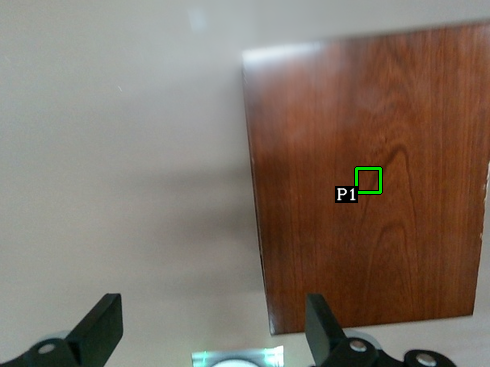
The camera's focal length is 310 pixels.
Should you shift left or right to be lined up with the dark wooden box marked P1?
Right.
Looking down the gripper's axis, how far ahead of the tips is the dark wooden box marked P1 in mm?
183 mm.
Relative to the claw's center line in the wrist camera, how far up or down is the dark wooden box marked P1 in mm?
50 mm up.
